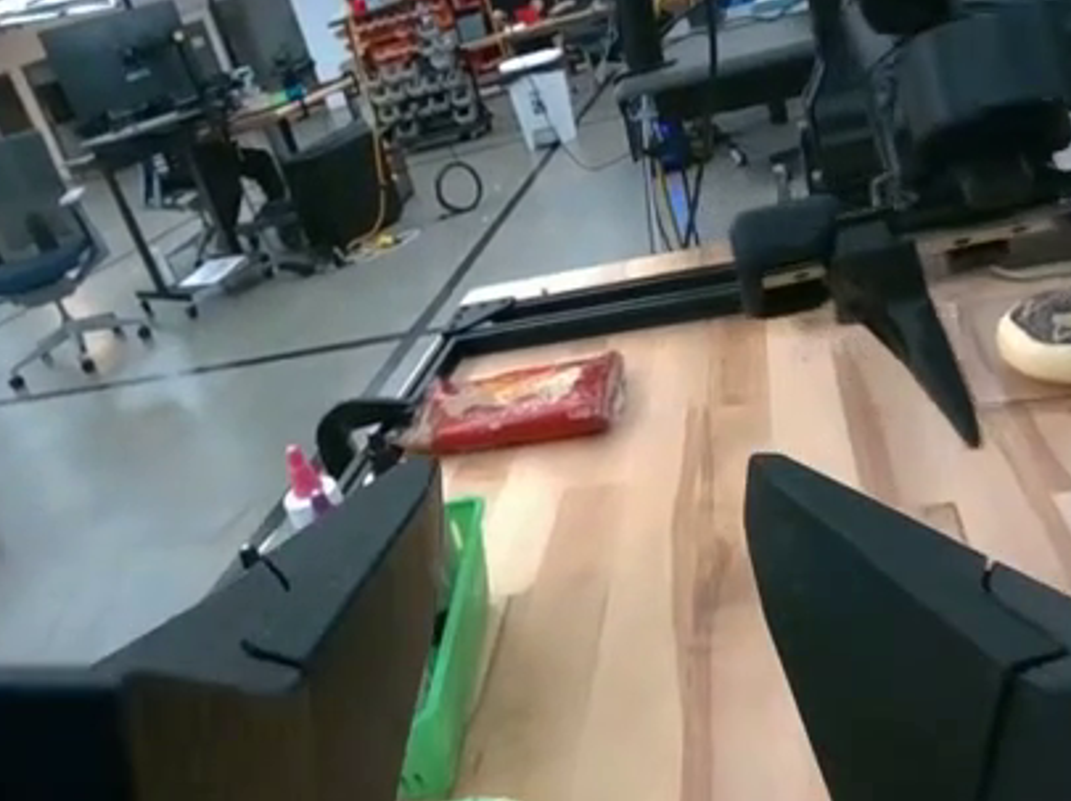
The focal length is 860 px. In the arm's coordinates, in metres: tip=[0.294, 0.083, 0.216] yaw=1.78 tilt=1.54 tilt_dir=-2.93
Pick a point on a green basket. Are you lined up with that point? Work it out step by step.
Green basket: pixel (445, 701)
Where the gripper would land, going straight down: below the image
Offset right in the image ≈ -0.103 m
Offset up in the image ≈ 0.183 m
Image right, in the arm's axes = (cos(yaw), sin(yaw)) = (cos(1.78), sin(1.78)) = (-0.208, 0.978)
Image up, in the arm's axes = (-sin(yaw), cos(yaw)) = (-0.978, -0.208)
Move = offset right × image right + offset up × image up = -0.103 × (-0.208, 0.978) + 0.183 × (-0.978, -0.208) = (-0.158, -0.139) m
Target = tip + move = (0.294, 0.083) + (-0.158, -0.139) = (0.136, -0.056) m
Length of the move = √((-0.158)² + (-0.139)²) = 0.210 m
Lined up (within 0.02 m)? 0.210 ≥ 0.02, so no
